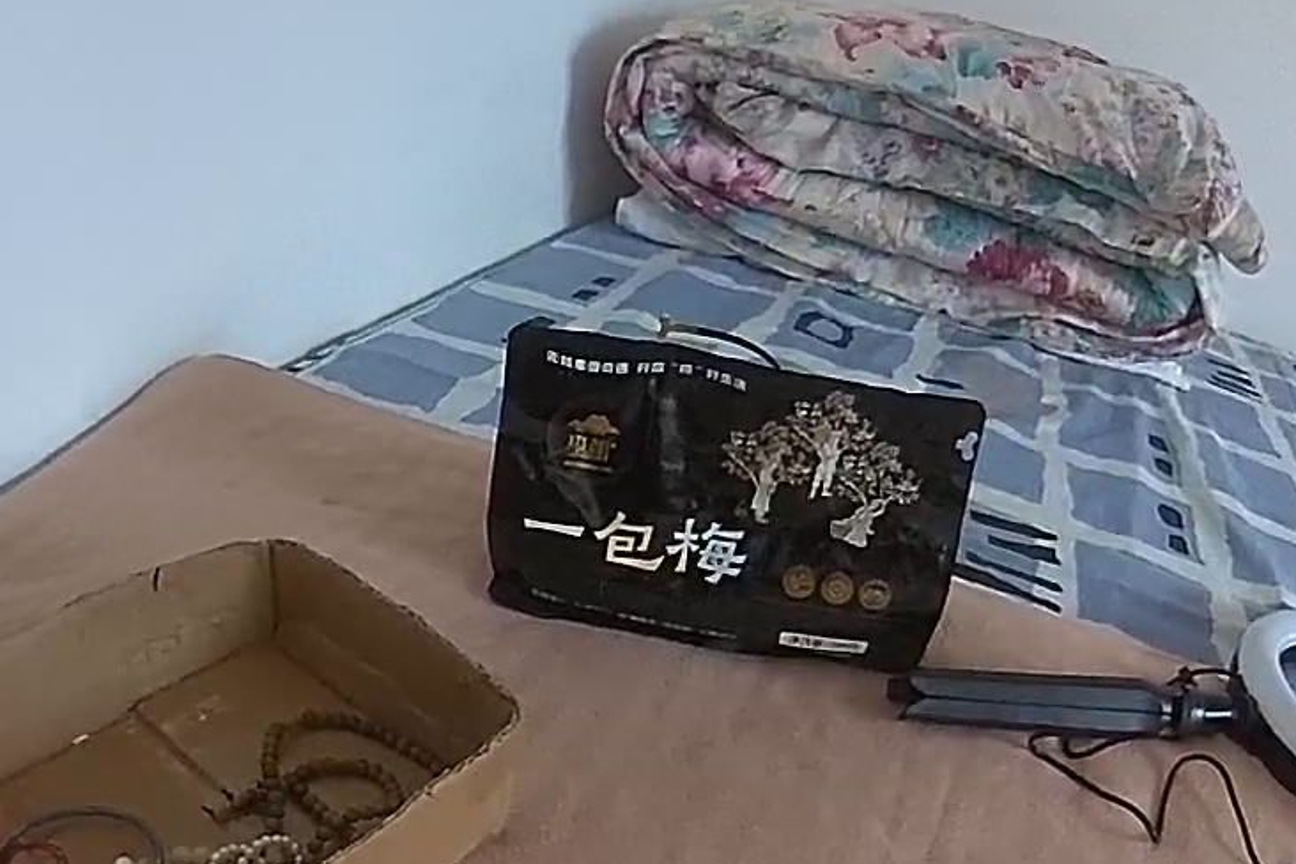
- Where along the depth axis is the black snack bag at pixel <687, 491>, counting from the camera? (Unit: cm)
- 53.3 cm
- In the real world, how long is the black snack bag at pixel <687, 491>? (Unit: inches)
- 9.3 in
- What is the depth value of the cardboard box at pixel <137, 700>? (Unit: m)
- 0.473 m
